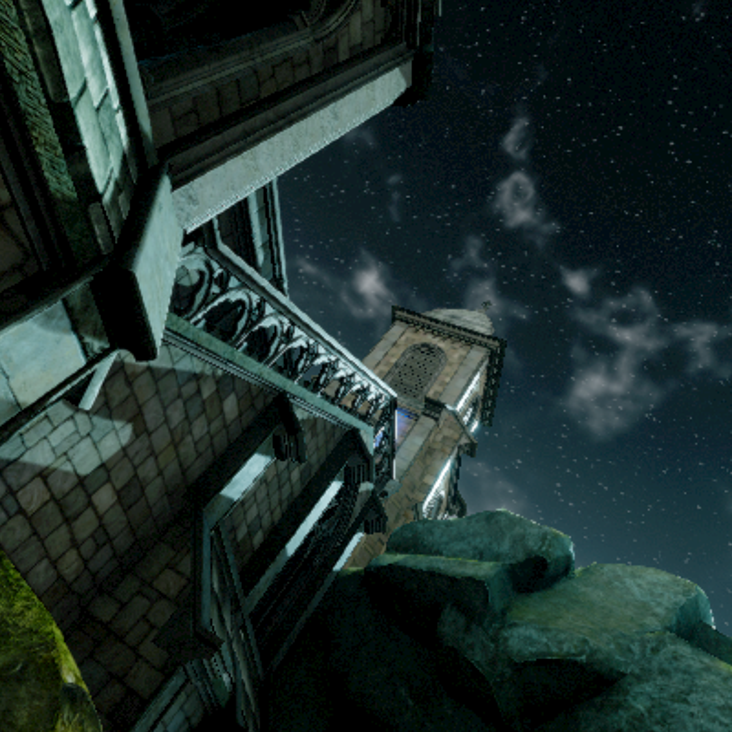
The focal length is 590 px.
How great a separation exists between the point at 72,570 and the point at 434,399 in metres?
17.5

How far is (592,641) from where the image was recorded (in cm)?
1068

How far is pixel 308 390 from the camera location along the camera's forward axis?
11.4m

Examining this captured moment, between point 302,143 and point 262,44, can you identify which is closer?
point 262,44

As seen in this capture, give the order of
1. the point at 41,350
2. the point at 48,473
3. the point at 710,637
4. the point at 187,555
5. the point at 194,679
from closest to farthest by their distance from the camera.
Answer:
1. the point at 41,350
2. the point at 48,473
3. the point at 194,679
4. the point at 187,555
5. the point at 710,637

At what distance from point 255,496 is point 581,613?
6331 mm

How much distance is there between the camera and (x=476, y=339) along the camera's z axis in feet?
92.8

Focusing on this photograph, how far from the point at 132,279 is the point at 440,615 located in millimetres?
10656

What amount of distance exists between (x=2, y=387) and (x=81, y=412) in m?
3.04

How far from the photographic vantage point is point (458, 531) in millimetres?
13689

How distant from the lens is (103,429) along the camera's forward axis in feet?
22.2

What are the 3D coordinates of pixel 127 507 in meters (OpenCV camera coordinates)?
(-3.15, 1.84, 7.66)

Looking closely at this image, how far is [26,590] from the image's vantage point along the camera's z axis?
12.7ft

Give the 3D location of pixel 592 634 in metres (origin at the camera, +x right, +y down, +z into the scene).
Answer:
(3.86, 4.59, 10.85)

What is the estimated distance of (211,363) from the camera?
815cm

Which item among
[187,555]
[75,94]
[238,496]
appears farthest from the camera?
[238,496]

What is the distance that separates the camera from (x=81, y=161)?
11.6 feet

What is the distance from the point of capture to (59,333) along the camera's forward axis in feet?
12.3

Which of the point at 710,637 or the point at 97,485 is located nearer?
the point at 97,485

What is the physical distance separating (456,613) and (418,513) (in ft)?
30.7

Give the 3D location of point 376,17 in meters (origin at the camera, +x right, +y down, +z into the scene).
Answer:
(0.13, -4.85, 7.78)

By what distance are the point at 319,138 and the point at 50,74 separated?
13.4 ft

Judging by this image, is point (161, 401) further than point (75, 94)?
Yes
